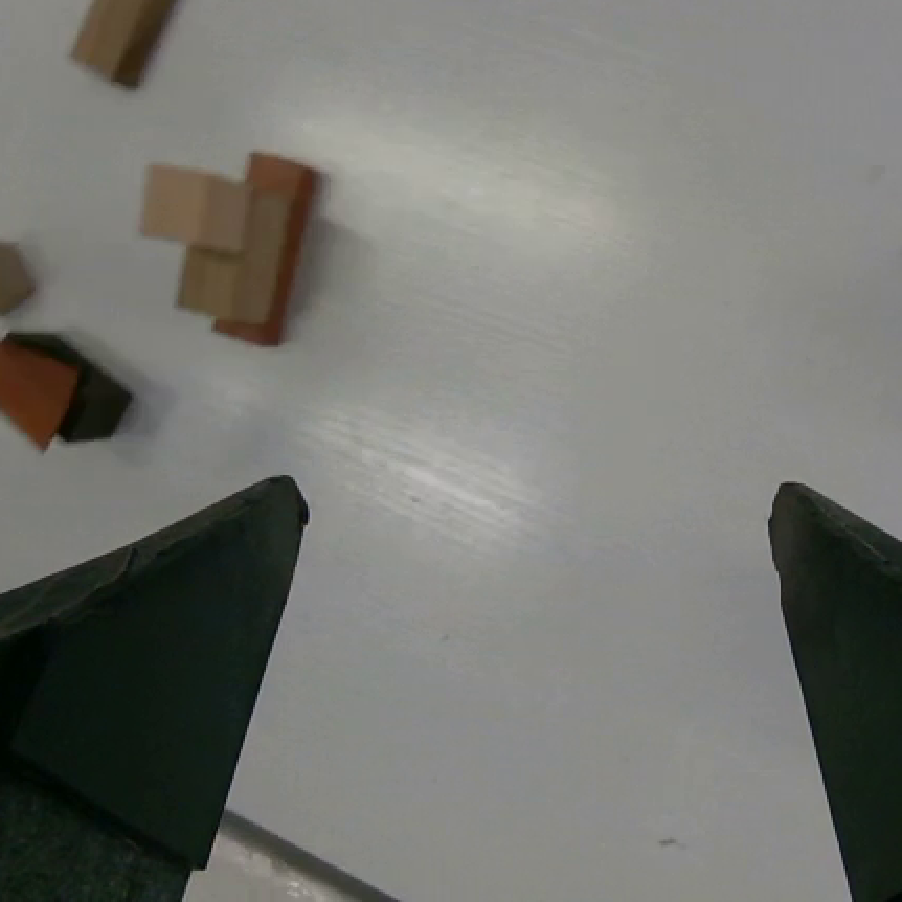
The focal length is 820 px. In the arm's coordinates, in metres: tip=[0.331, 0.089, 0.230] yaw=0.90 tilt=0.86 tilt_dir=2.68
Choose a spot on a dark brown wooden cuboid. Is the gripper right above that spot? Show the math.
Dark brown wooden cuboid: at (101, 400)
Where the gripper would land: (676, 418)
Gap right in the image ≈ -0.288 m
Gap up in the image ≈ 0.006 m
Image right, in the arm's axes = (cos(yaw), sin(yaw)) = (cos(0.90), sin(0.90)) = (0.622, 0.783)
Image up, in the arm's axes = (-sin(yaw), cos(yaw)) = (-0.783, 0.622)
Move = gap right × image right + gap up × image up = -0.288 × (0.622, 0.783) + 0.006 × (-0.783, 0.622) = (-0.184, -0.222) m
New position = tip + move = (0.331, 0.089) + (-0.184, -0.222) = (0.147, -0.133) m
Length of the move = √((-0.184)² + (-0.222)²) = 0.288 m
Lined up (within 0.02 m)? 0.288 ≥ 0.02, so no
